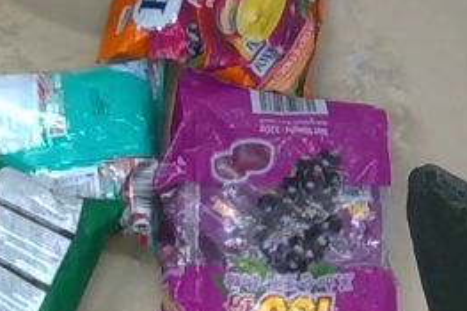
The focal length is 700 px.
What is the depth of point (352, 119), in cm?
42.9
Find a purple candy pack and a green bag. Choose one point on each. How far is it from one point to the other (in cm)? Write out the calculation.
Purple candy pack: at (274, 180), depth ≈ 41.7 cm
Green bag: at (48, 242), depth ≈ 37.4 cm
Offset across the image ≈ 12.8 cm
Depth offset = 41.7 - 37.4 = 4.3 cm
Straight-line distance = sqrt(offset across the image^2 + depth offset^2) = sqrt(12.8^2 + 4.3^2) = 13.5 cm
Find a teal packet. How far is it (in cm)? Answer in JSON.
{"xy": [80, 130], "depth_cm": 43.2}
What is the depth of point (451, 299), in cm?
12.5
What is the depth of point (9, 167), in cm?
40.0
